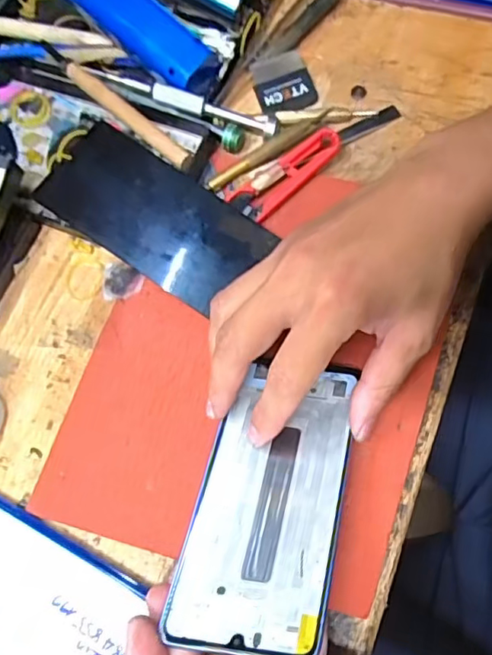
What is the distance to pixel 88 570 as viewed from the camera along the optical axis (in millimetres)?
308

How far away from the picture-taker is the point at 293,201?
371 millimetres

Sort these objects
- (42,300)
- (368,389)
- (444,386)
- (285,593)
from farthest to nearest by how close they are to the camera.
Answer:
(42,300) → (444,386) → (368,389) → (285,593)

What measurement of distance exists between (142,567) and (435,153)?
0.879ft

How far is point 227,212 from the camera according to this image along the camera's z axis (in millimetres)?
368

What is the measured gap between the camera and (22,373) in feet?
1.23

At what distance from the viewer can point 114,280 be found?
1.253 ft

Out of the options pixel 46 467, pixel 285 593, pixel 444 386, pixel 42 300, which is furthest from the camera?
pixel 42 300

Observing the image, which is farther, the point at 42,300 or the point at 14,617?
the point at 42,300

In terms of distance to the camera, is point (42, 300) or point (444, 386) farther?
point (42, 300)

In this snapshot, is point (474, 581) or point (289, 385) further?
point (474, 581)

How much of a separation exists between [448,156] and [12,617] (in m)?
0.33

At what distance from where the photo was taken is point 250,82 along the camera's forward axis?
1.370 feet

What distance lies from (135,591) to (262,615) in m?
0.09

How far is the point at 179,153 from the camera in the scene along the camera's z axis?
1.271 ft

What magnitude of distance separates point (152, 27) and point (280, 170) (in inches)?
4.66

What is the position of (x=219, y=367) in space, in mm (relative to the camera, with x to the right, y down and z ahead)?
(-10, 22, 281)

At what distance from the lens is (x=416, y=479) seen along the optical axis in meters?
0.29

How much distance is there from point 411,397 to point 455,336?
0.05 metres

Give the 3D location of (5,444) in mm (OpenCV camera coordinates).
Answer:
(-137, 74, 359)

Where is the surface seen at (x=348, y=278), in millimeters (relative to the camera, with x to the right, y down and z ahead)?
(47, -20, 245)

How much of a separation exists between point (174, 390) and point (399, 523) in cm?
15.3

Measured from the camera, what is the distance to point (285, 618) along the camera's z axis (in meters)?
0.24
